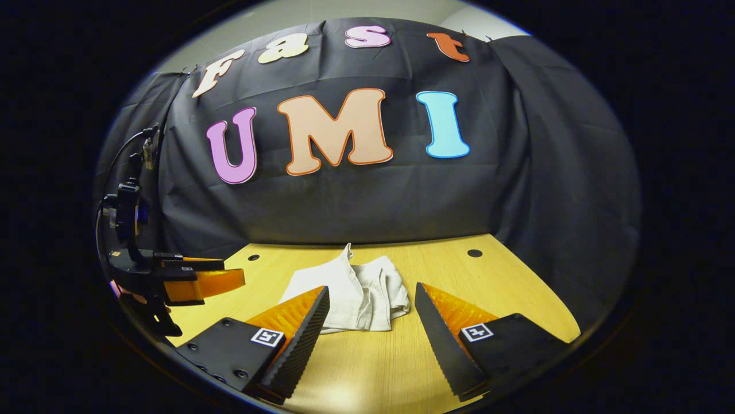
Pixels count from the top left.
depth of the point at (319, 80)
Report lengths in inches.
~20 in
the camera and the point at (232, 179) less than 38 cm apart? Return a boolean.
false
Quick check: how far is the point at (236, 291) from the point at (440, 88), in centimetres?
~107 cm
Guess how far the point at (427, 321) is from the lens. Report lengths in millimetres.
~108 mm
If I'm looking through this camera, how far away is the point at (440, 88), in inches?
~20 in
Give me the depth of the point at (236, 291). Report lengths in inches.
~17 in
